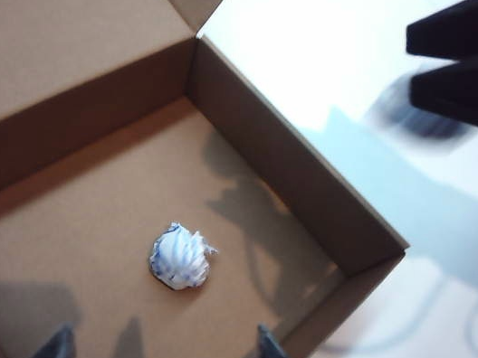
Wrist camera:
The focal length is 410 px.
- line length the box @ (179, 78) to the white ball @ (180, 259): 13.6 cm
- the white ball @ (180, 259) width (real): 3.6 cm
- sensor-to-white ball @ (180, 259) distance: 23.8 cm
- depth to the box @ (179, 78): 30.2 cm
